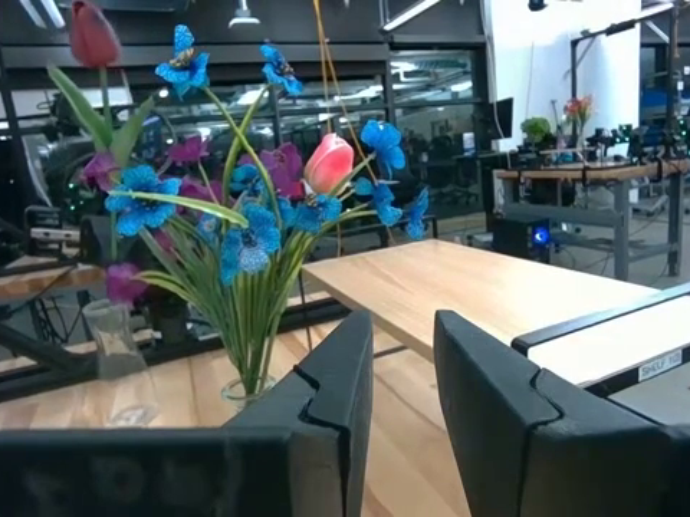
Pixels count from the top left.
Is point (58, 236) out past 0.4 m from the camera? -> Yes
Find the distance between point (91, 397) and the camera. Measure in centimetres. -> 62.2 cm, roughly.
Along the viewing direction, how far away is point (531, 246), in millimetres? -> That's 3232 mm.
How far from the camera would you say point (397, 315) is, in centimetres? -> 36.8 cm or so.
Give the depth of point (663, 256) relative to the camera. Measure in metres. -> I'd estimate 3.194 m.
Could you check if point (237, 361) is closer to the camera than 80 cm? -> Yes
